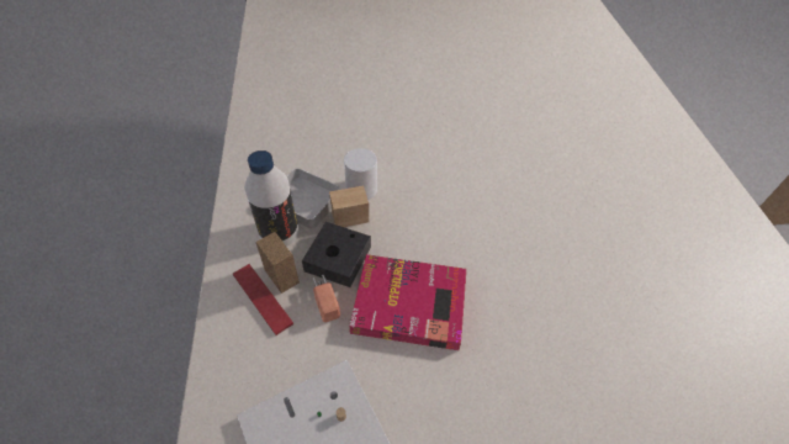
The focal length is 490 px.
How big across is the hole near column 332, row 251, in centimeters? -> 2.0 centimeters.
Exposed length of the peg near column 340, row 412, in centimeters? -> 1.5 centimeters.
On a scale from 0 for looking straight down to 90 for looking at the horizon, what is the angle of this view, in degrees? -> 39 deg.
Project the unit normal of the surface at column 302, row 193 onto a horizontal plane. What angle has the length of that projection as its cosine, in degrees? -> 90 deg.
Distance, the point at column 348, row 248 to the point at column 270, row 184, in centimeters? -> 13.5 centimeters.
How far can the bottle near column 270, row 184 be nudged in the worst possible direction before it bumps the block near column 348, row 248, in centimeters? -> 3.7 centimeters.
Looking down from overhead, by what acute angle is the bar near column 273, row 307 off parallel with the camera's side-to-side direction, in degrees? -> 51 deg.
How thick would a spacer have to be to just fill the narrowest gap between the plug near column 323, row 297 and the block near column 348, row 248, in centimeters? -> 0.7 centimeters.
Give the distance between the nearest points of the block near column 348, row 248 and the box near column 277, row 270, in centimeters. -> 1.4 centimeters.
